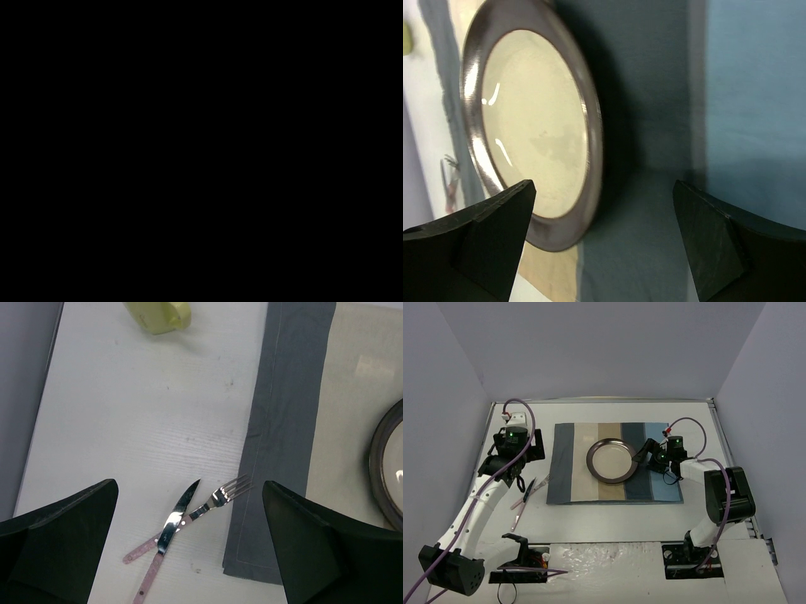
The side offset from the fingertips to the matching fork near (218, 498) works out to 0.033 m to the right.
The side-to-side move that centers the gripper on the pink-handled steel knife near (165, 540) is 0.042 m to the left.
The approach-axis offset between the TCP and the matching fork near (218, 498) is 0.096 m.
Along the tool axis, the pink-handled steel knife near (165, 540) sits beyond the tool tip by 0.047 m.
